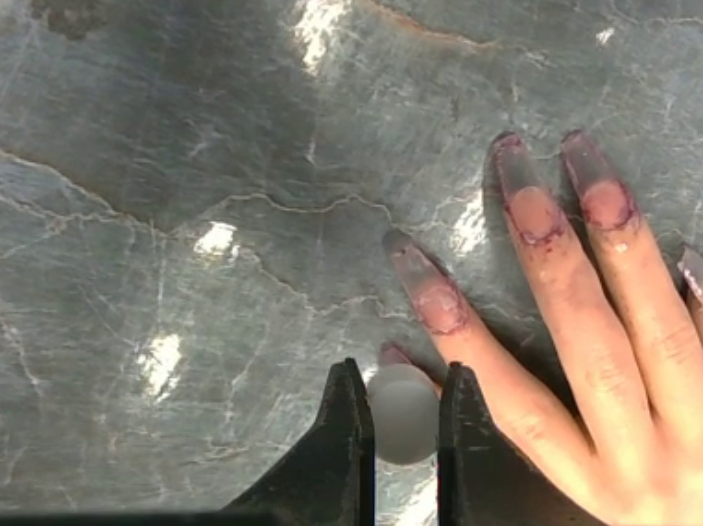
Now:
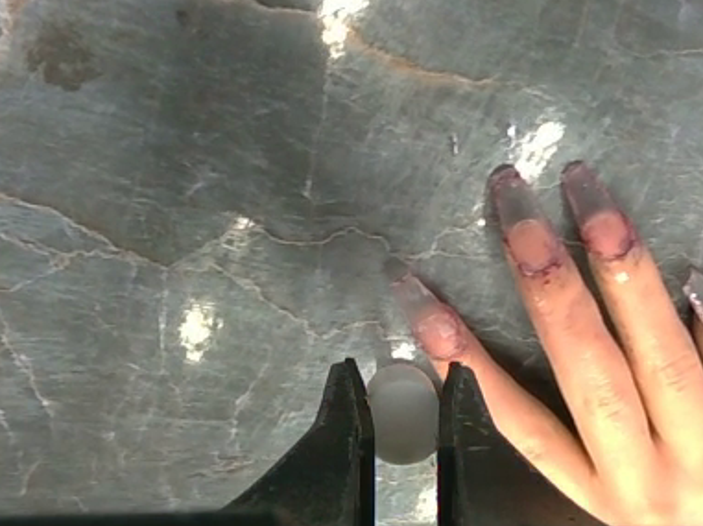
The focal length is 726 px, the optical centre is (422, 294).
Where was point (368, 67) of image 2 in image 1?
[374, 25]
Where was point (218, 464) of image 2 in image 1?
[211, 451]
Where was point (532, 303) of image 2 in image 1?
[533, 273]
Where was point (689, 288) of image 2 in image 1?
[683, 265]
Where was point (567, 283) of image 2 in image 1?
[569, 251]
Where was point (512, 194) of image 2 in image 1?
[513, 162]
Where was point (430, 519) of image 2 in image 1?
[426, 514]
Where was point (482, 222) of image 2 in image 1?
[482, 193]
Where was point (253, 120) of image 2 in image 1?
[259, 78]
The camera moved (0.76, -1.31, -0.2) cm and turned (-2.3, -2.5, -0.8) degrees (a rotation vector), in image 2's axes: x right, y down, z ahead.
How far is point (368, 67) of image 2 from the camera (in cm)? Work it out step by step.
In image 1: (374, 25)
Lens distortion: small
Without the rotation = (374, 25) rotated by (2.3, 2.5, 0.8) degrees = (409, -9)
Shift in y = -9 − 67 = -76 px
Pixels from centre = -9 − 294 = -303 px
Depth = (focal length × move down − pixels from centre × move ahead) ÷ shift = (726 × (-1.31) − (-303) × (-0.2)) ÷ (-76) = (-951.06 − 60.6) ÷ (-76) = -1011.66 ÷ (-76) = 13.3 cm
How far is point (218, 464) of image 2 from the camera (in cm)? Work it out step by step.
In image 1: (211, 451)
Lens distortion: small
Without the rotation = (211, 451) rotated by (2.3, 2.5, 0.8) degrees = (245, 416)
Shift in y = 416 − 464 = -48 px
Pixels from centre = 416 − 294 = 122 px
Depth = (focal length × move down − pixels from centre × move ahead) ÷ shift = (726 × (-1.31) − 122 × (-0.2)) ÷ (-48) = (-951.06 − (-24.4)) ÷ (-48) = -926.66 ÷ (-48) = 19.3 cm
